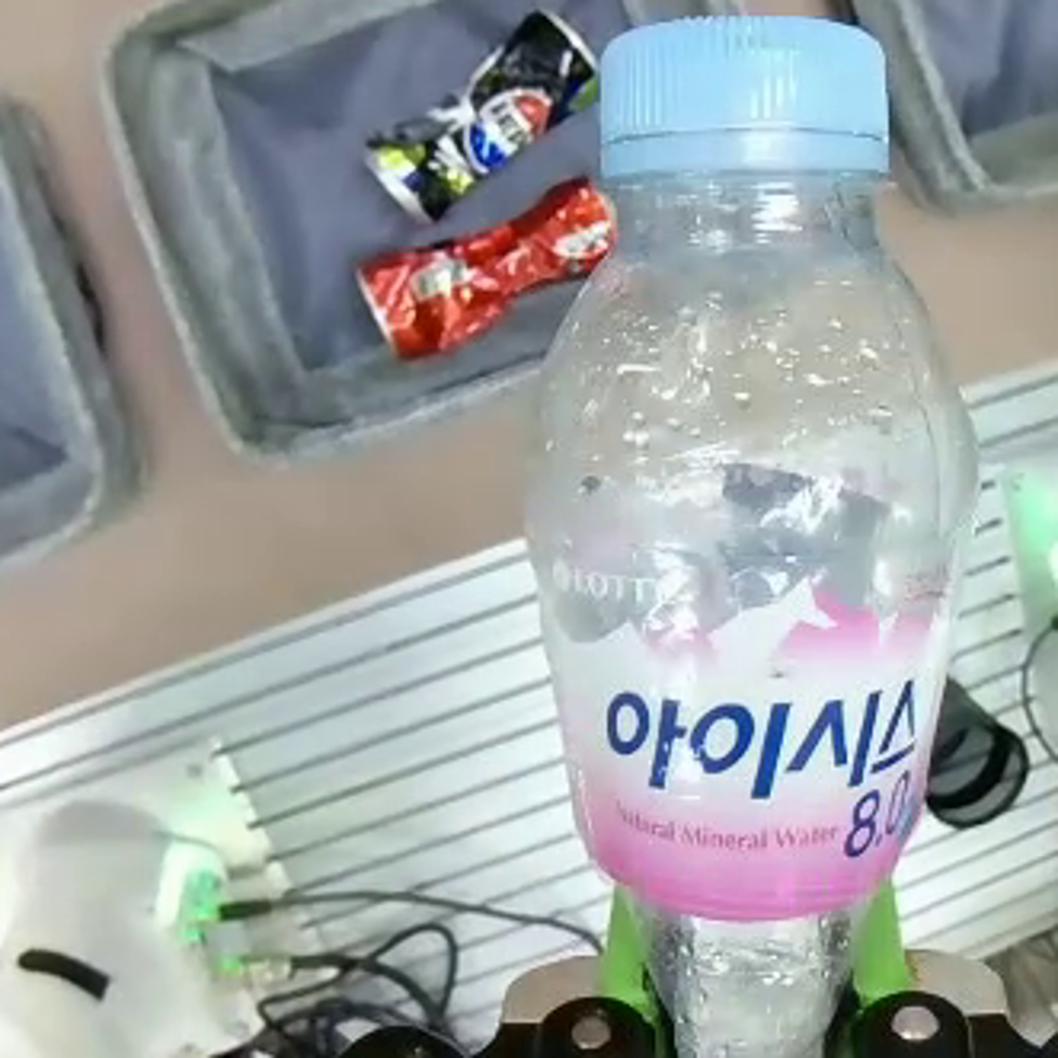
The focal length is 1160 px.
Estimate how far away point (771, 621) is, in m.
0.100
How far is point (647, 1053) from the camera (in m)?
0.106
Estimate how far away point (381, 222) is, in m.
0.543
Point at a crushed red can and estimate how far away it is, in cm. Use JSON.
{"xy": [442, 292], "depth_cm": 51.9}
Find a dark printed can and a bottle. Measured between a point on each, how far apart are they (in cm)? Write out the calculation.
Dark printed can: at (535, 81), depth ≈ 49.8 cm
Bottle: at (755, 481), depth ≈ 9.8 cm
Gap across the image ≈ 24.1 cm
Depth gap = 49.8 - 9.8 = 40.0 cm
Straight-line distance = sqrt(gap across the image^2 + depth gap^2) = sqrt(24.1^2 + 40.0^2) = 46.7 cm
